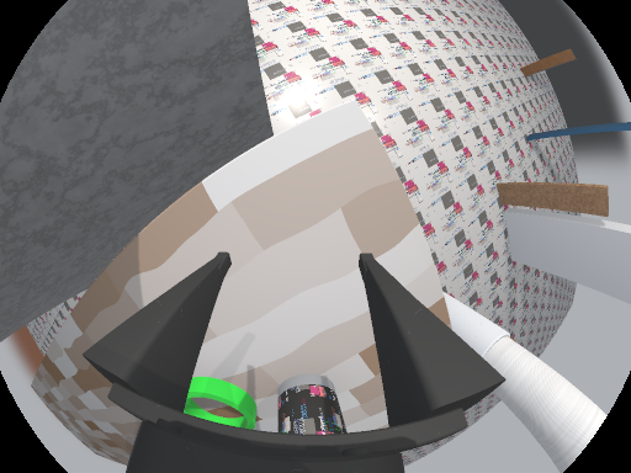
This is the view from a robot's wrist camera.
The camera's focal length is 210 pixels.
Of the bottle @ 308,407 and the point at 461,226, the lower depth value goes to the bottle @ 308,407.
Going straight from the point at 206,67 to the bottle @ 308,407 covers 55 centimetres.
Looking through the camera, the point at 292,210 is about 16 centimetres away.
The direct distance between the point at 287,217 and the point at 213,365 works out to 17 centimetres.
